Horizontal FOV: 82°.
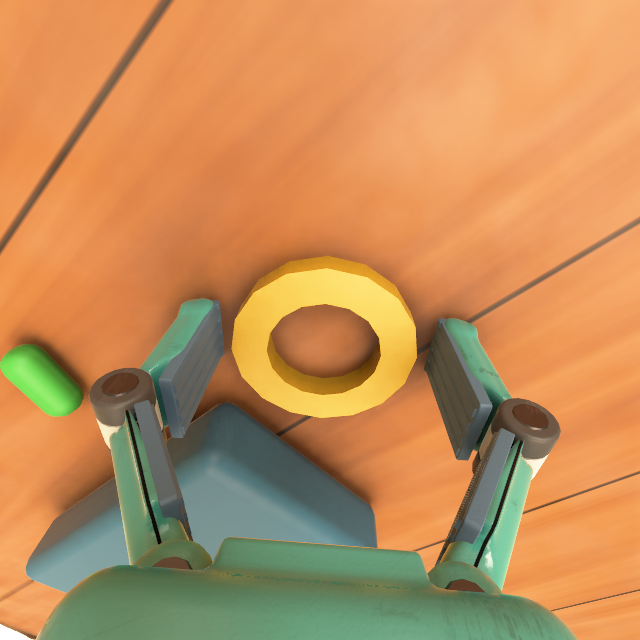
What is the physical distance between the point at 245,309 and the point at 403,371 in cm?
6.2

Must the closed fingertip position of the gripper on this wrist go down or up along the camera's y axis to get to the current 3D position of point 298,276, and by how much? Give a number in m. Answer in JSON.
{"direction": "up", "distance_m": 0.023}

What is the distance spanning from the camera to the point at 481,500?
7.5 cm

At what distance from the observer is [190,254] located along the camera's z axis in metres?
0.13

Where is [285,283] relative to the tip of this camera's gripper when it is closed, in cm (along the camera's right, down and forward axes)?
(-1.4, -2.1, -1.7)

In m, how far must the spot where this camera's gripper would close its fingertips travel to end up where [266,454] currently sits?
0.06

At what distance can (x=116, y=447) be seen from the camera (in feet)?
0.29

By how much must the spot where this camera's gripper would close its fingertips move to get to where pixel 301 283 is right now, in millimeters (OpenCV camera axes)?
(-8, -21, -17)

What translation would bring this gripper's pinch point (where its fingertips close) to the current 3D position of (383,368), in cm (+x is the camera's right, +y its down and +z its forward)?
(2.1, 0.9, 0.0)

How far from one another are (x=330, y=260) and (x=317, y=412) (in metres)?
0.07

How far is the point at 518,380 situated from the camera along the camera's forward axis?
0.491 feet

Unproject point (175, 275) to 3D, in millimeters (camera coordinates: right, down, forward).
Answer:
(-52, -16, 130)

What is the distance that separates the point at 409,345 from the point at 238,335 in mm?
61

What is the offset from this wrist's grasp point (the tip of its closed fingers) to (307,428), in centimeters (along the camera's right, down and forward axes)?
(-0.8, 4.2, 3.5)

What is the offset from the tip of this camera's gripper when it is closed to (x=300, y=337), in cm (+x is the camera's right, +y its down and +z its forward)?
(-1.0, -0.2, 0.7)

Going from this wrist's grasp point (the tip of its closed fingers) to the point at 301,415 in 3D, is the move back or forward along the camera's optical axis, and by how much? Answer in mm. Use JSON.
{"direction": "forward", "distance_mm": 30}

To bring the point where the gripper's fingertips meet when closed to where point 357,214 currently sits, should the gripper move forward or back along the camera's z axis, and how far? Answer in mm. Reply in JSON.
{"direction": "back", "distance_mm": 20}

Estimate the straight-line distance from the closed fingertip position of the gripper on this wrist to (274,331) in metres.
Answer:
0.02

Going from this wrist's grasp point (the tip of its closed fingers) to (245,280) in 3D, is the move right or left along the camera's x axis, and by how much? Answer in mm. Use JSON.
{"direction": "left", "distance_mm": 29}

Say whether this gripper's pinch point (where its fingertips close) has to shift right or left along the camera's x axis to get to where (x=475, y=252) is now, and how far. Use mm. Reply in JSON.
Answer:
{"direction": "right", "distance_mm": 49}
